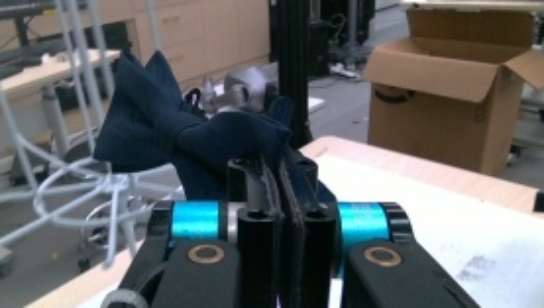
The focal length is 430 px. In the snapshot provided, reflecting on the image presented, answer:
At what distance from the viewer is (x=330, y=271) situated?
8.5cm

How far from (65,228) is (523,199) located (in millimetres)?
1613

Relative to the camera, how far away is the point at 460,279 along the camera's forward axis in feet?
1.547

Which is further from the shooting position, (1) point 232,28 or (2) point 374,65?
(1) point 232,28

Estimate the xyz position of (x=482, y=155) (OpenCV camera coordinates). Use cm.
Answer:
(82.1, 1.0, 176.8)

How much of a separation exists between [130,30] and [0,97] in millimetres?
1612

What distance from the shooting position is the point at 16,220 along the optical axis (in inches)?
68.25

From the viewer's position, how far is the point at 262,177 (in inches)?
3.95

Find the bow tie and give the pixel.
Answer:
(179,128)

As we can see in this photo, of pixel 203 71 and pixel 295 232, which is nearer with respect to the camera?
pixel 295 232

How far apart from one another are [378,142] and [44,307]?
178.9 centimetres

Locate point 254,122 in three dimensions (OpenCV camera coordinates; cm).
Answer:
(-0.5, -0.8, 11.4)

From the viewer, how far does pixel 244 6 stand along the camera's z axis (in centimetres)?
340.0

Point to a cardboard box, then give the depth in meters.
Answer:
[448,91], 1.681 meters

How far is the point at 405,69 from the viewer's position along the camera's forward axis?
179.1cm

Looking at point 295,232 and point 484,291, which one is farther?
point 484,291

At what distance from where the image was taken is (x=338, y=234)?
0.086 meters

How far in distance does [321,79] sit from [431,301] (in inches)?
137.07

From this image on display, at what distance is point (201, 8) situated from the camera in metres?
3.086
